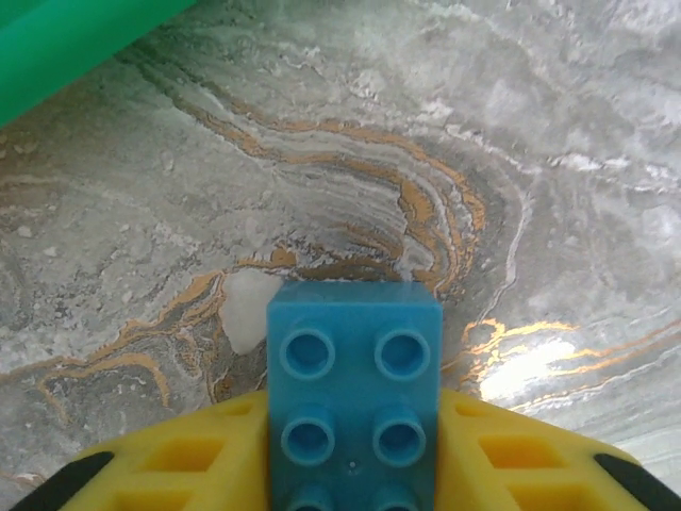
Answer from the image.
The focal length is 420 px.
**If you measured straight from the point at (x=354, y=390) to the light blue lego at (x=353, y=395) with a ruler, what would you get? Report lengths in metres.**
Roughly 0.001m.

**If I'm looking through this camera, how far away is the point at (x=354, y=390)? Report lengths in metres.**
Maybe 0.076m.

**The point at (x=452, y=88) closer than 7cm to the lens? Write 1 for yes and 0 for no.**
0

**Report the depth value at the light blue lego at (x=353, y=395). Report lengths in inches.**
Roughly 3.0in from the viewpoint.

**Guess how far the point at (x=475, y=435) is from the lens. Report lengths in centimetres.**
Estimated at 6.8cm.

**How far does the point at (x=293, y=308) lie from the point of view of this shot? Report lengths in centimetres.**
Roughly 7.4cm.

